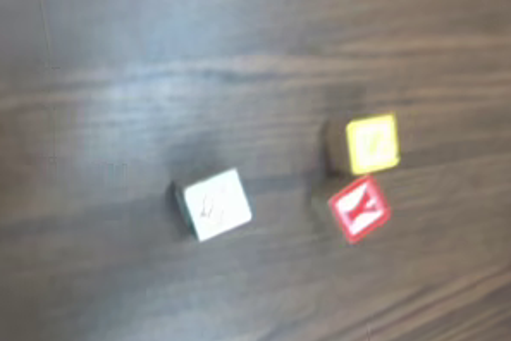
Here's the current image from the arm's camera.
**I need the width of the red-K block at (357, 204).**
3.1cm

**What distance separates the red-K block at (357, 204) from the camera?**
31.6cm

